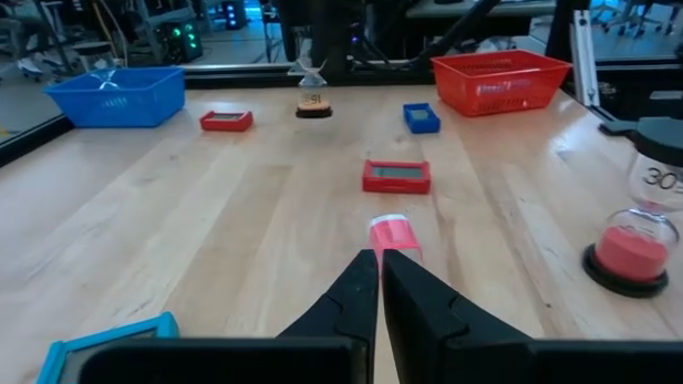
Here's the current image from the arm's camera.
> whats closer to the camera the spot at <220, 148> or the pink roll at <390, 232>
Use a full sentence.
Of the pink roll at <390, 232> and the spot at <220, 148>, the one nearer the lens is the pink roll at <390, 232>.
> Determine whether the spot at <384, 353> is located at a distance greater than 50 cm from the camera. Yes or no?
No.
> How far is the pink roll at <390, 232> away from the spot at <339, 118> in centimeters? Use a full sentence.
distance from the pink roll at <390, 232> to the spot at <339, 118> is roughly 28.8 cm
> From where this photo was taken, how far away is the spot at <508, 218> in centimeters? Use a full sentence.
The range from the camera to the spot at <508, 218> is 29.1 cm.
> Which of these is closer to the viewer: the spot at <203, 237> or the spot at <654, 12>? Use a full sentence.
Between the spot at <203, 237> and the spot at <654, 12>, the lens is nearest to the spot at <203, 237>.
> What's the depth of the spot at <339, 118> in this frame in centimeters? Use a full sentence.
From the viewpoint of this photo, the spot at <339, 118> is 49.6 cm away.
